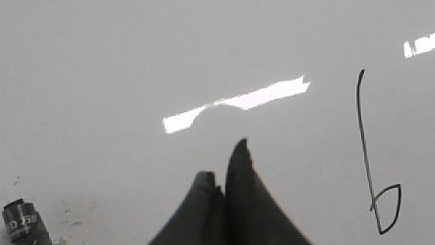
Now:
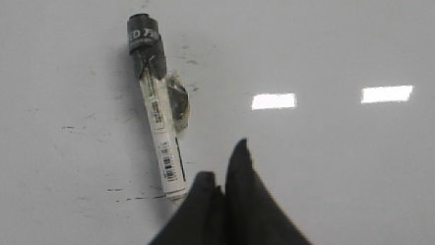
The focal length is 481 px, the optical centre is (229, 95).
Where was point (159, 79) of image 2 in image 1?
out of view
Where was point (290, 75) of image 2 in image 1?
[171, 208]
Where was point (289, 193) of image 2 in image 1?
out of view
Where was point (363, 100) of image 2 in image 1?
hidden
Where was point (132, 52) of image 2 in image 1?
[13, 242]
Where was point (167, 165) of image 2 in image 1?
out of view
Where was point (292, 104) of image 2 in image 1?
hidden
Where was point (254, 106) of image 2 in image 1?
out of view
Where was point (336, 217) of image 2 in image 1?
out of view
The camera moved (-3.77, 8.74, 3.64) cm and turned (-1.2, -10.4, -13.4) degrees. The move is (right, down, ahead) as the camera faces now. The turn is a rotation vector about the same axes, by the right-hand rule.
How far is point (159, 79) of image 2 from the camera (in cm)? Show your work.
In image 1: out of view, so can't triangulate
Depth by eye ≈ 30.1 cm
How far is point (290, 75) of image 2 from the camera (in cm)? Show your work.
In image 1: (171, 208)
Lens distortion: small
With the camera's turn undone = (171, 208) rotated by (1.2, 10.4, 13.4) degrees = (235, 190)
Shift in y = 190 − 75 = 115 px
Pixels from centre = 190 − 95 = 95 px
Depth = (focal length × move down − pixels from centre × move ahead) ÷ shift = (481 × 8.74 − 95 × 3.64) ÷ 115 = (4203.94 − 345.8) ÷ 115 = 3858.14 ÷ 115 = 33.5 cm
